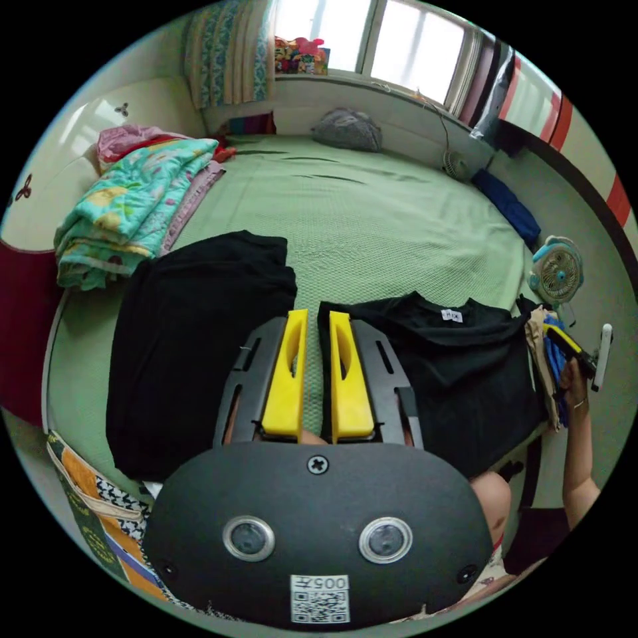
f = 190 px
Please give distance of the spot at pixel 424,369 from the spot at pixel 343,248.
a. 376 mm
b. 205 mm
a
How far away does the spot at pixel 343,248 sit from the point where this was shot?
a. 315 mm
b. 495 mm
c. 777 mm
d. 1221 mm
b
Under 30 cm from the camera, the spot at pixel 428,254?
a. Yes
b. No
b
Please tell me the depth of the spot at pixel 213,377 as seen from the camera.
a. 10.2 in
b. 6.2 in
a
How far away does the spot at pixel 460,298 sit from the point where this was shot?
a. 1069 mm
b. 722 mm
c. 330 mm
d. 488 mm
d
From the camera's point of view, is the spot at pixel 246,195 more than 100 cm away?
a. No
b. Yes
a
